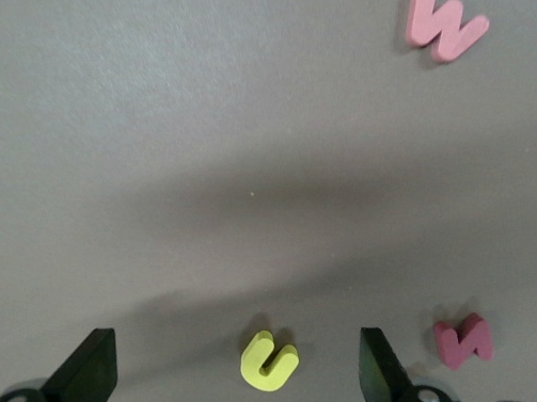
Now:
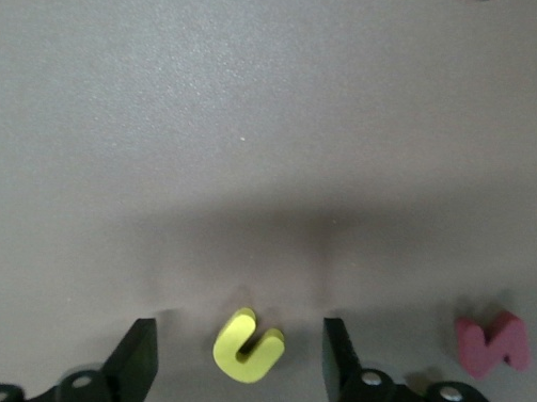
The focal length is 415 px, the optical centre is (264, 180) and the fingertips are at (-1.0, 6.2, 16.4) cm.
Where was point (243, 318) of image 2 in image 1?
[264, 341]
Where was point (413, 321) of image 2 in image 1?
[402, 327]
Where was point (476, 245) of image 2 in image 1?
[448, 264]
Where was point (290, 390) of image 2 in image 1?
[304, 392]
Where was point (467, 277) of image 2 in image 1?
[441, 290]
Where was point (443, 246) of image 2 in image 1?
[422, 267]
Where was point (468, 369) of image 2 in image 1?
[446, 363]
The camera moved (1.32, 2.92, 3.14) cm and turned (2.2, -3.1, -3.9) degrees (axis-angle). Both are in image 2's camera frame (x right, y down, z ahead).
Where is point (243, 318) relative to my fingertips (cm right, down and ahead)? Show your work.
Match in image 1: (264, 341)
Lens distortion: small
Corrected for the turn = (264, 341) rotated by (-2.2, 3.1, 3.9) degrees = (275, 360)
Shift in y = 360 - 318 = 42 px
Pixels from centre = 360 - 180 = 180 px
Depth = (focal length × move down - pixels from centre × move ahead) / shift = (415 × 2.92 - 180 × 3.14) / 42 = (1211.8 - 565.2) / 42 = 646.6 / 42 = 15.4 cm
Right of the camera = (x - centre x) × depth / focal length = (243 - 264) × 15.4 / 415 = -0.8 cm
Down from the camera = (y - centre y) × depth / focal length = (318 - 180) × 15.4 / 415 = 5.1 cm
From the fingertips = (right, down, depth) - fingertips = (-0.8, 5.1, 15.4) - (-1.0, 6.2, 16.4) = (0.2, -1.1, -1.0) cm
Between the fingers? maybe
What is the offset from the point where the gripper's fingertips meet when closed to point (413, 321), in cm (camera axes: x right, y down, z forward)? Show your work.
Match in image 1: (402, 327)
Lens distortion: small
Corrected for the turn = (402, 327) rotated by (-2.2, 3.1, 3.9) degrees = (418, 358)
Shift in y = 358 - 321 = 37 px
Pixels from centre = 358 - 180 = 178 px
Depth = (focal length × move down - pixels from centre × move ahead) / shift = (415 × 2.92 - 178 × 3.14) / 37 = (1211.8 - 558.92) / 37 = 652.88 / 37 = 17.6 cm
Right of the camera = (x - centre x) × depth / focal length = (413 - 264) × 17.6 / 415 = 6.3 cm
Down from the camera = (y - centre y) × depth / focal length = (321 - 180) × 17.6 / 415 = 6.0 cm
From the fingertips = (right, down, depth) - fingertips = (6.3, 6.0, 17.6) - (-1.0, 6.2, 16.4) = (7.3, -0.2, 1.2) cm
Between the fingers? no
